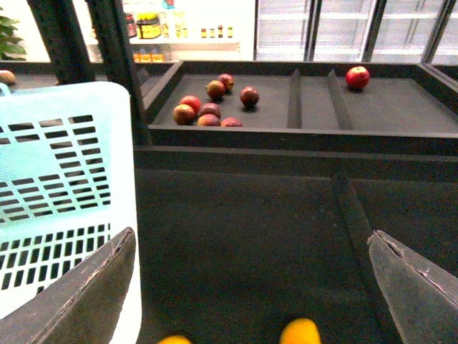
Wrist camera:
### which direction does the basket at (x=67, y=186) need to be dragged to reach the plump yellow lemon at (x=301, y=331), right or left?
Right.

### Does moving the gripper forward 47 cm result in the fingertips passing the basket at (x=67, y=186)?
Yes.

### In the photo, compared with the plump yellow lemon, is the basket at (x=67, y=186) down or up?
Up.

